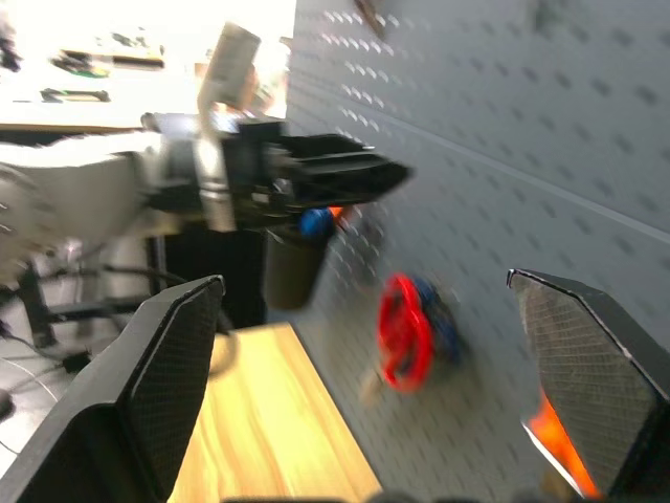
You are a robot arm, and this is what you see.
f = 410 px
Camera distance of the surface at x=305, y=276? -> 17.4 inches
Camera distance of the surface at x=499, y=416? -> 11.6 inches
Camera distance of the surface at x=209, y=350? -> 3.7 inches
